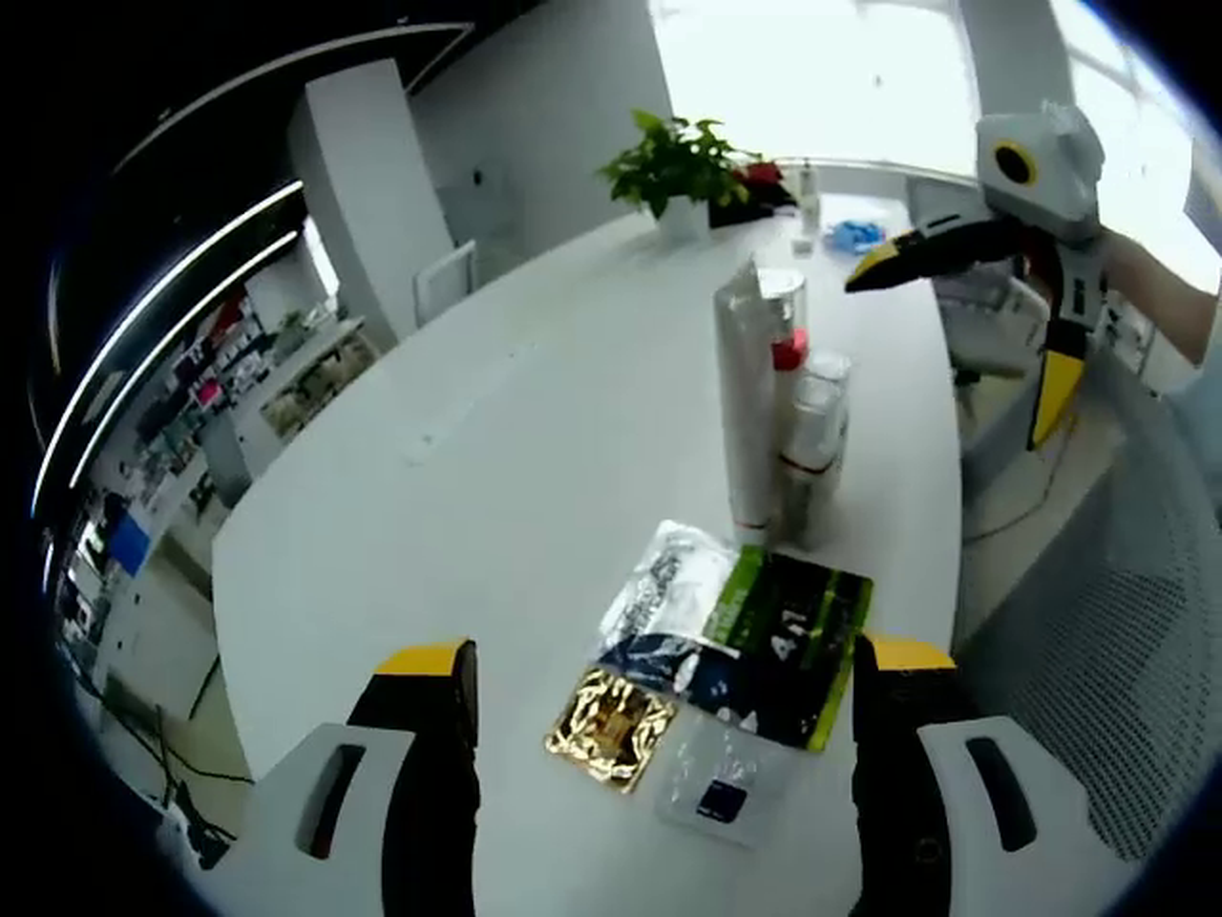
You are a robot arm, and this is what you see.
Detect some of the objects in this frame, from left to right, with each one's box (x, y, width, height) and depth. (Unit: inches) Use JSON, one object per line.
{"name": "white chair", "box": [414, 241, 63, 88], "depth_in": 41.3}
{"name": "gold foil packet", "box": [544, 667, 132, 126], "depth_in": 8.0}
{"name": "green potted plant", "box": [600, 109, 147, 134], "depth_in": 30.4}
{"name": "clear plastic bag", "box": [657, 714, 147, 134], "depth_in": 6.6}
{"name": "clear jar", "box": [758, 267, 48, 71], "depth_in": 7.6}
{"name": "clear plastic bottle", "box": [779, 350, 73, 198], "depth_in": 8.0}
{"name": "clear plastic bottle", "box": [798, 162, 23, 77], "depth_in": 48.8}
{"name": "blue plastic item", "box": [825, 220, 61, 36], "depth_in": 25.8}

